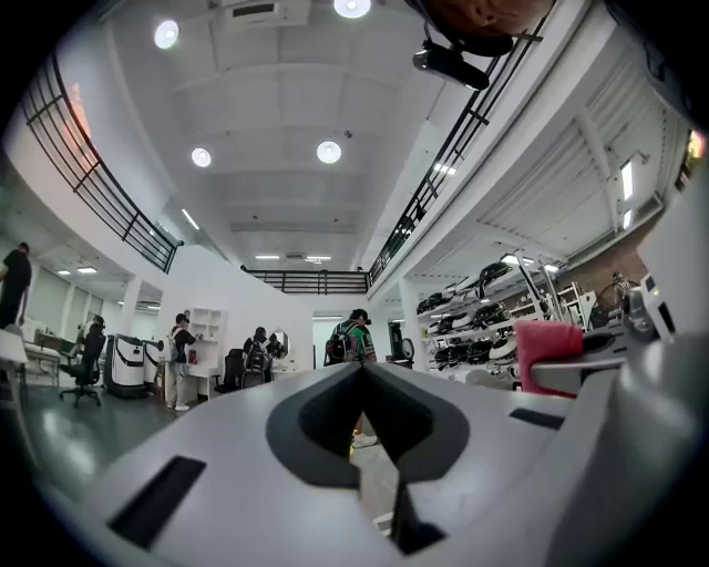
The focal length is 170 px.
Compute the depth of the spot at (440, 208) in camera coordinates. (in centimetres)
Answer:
around 195.0 cm
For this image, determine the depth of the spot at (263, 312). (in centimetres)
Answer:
around 320.9 cm
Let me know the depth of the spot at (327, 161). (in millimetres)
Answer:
around 3176 mm
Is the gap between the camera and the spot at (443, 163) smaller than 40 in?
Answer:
no
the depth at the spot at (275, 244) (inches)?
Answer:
around 250.1 in
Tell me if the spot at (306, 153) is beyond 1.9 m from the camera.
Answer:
yes
